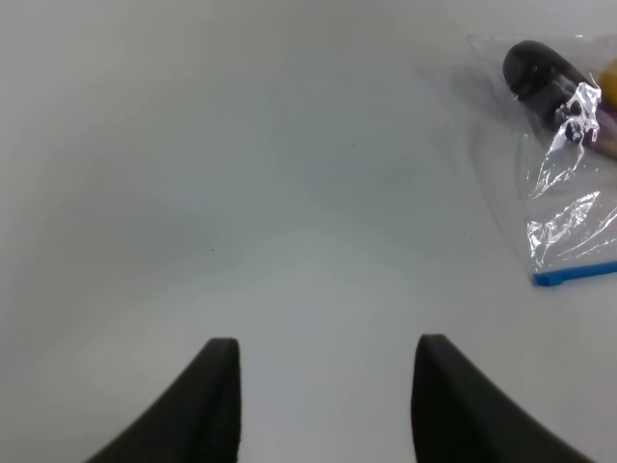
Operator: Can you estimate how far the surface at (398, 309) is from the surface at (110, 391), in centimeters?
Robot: ~20.2 cm.
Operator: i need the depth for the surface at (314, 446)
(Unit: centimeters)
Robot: ~36.1 cm.
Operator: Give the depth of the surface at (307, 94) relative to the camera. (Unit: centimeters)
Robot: ~54.4 cm.
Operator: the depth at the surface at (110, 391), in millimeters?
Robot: ~373 mm.
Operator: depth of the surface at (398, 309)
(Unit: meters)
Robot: ~0.425 m.
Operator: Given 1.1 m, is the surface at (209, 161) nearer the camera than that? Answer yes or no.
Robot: Yes.
